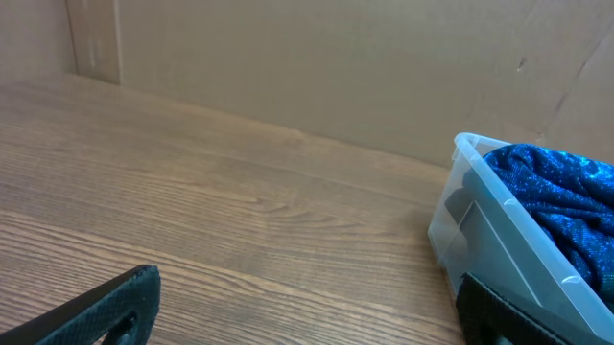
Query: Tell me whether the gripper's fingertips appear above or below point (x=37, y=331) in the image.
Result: Above.
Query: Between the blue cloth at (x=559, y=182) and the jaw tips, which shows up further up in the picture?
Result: The blue cloth at (x=559, y=182).
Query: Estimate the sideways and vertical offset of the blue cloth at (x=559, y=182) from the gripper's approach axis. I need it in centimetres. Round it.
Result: 23 cm right and 6 cm down.
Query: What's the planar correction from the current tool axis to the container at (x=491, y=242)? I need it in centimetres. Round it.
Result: 16 cm right and 10 cm down.
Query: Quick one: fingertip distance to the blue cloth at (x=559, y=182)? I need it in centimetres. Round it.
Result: Approximately 29 cm.
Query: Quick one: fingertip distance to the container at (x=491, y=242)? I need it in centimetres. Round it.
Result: Approximately 24 cm.
